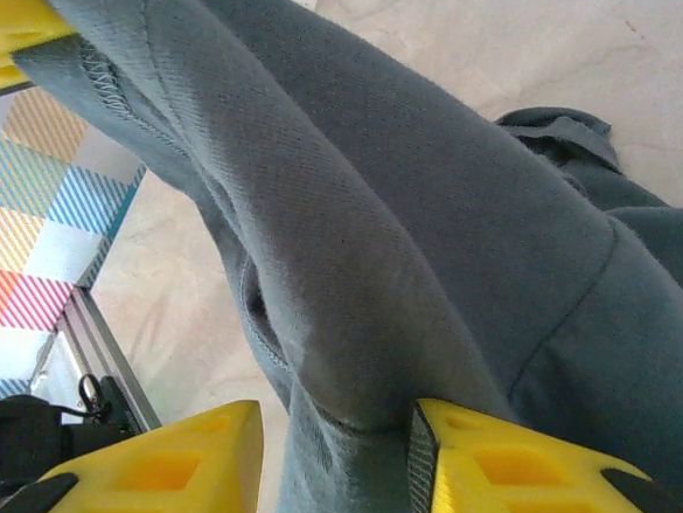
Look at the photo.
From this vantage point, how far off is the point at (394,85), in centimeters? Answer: 9.8 centimeters
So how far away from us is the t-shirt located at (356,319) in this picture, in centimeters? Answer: 8.1 centimeters
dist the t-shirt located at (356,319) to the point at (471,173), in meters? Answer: 0.048 meters
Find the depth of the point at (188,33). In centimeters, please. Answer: 7.1 centimeters
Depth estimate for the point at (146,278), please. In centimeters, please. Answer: 54.6 centimeters
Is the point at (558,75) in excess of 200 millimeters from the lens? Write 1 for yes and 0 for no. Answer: 1
